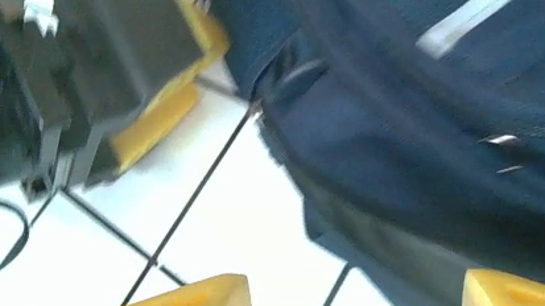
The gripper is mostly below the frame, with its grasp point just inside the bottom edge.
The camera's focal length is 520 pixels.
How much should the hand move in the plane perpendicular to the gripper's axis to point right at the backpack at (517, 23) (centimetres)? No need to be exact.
Right 4 centimetres, then up 3 centimetres

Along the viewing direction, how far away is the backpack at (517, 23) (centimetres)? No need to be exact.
About 13 centimetres

